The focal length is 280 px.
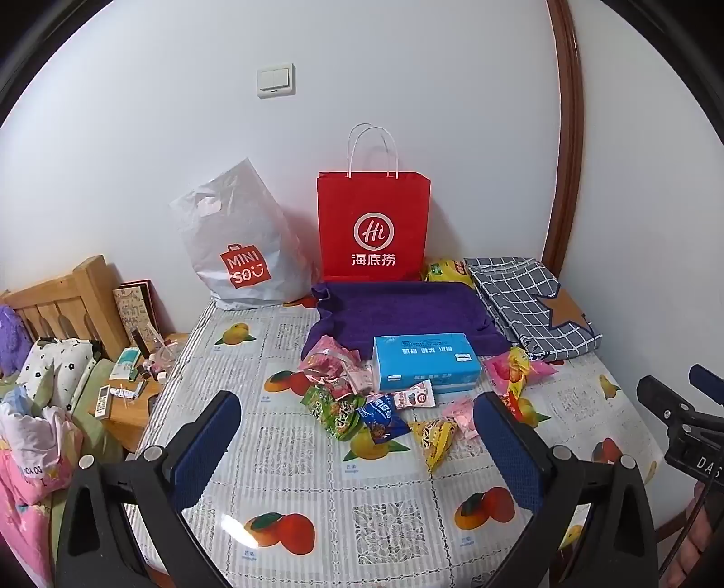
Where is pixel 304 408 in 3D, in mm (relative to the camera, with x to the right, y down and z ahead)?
(-78, 136, 385)

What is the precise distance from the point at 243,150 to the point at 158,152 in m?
0.256

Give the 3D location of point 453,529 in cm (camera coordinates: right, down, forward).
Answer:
(10.9, 24.5, 23.4)

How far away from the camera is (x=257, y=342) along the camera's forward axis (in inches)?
19.82

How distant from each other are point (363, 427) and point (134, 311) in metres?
0.807

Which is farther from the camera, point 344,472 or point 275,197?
point 275,197

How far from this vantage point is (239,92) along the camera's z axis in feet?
1.475

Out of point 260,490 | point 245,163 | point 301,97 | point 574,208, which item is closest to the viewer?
point 260,490

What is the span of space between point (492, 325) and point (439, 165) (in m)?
0.405

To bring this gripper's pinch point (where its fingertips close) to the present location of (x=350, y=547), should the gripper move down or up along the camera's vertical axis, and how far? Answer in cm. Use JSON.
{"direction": "down", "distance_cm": 21.7}

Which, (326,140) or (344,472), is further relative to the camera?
(326,140)

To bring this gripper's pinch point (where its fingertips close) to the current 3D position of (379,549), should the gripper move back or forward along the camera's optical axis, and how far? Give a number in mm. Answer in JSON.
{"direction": "forward", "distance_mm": 90}

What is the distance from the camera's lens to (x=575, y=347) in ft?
1.478

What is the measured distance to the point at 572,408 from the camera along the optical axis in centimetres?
35.4

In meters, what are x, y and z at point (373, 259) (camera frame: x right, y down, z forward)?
(0.034, -0.119, 0.599)

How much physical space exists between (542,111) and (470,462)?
86.2 centimetres

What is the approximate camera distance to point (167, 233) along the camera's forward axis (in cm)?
62.2

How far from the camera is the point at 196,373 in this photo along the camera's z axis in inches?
16.93

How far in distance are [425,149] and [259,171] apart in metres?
0.402

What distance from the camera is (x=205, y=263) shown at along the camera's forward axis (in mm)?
526

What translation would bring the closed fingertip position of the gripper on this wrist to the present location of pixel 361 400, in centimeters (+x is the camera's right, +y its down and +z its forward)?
(0.5, 8.5, 24.4)

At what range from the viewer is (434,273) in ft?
2.117

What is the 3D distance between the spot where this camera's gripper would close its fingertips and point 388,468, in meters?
0.240

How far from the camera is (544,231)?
69.6 centimetres

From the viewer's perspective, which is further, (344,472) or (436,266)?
(436,266)

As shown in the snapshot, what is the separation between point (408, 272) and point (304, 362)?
1.082 ft

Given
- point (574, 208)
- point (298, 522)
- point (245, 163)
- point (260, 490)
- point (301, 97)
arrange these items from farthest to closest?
point (574, 208)
point (301, 97)
point (245, 163)
point (260, 490)
point (298, 522)
